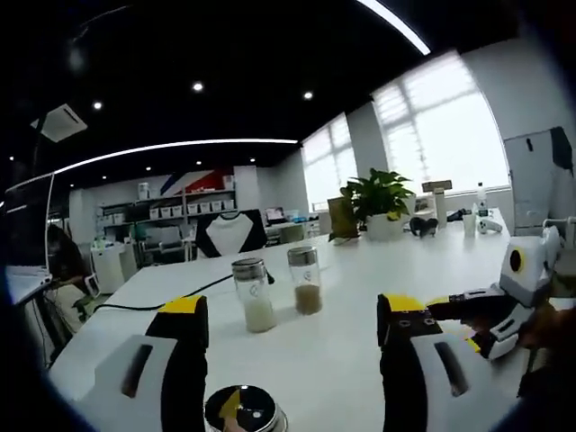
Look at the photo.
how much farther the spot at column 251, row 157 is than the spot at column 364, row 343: 528.3 centimeters
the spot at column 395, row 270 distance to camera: 44.6 centimeters
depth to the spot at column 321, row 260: 70.0 centimeters
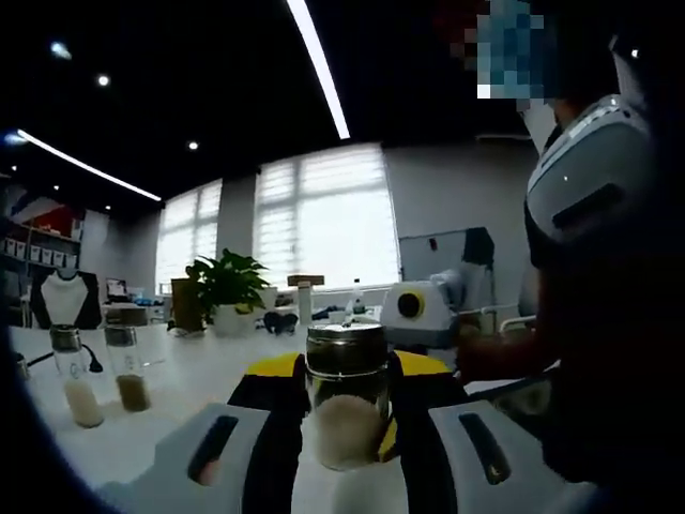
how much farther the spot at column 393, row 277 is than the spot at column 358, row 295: 117.6 centimeters
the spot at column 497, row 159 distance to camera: 213.6 centimeters
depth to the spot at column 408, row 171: 236.7 centimeters
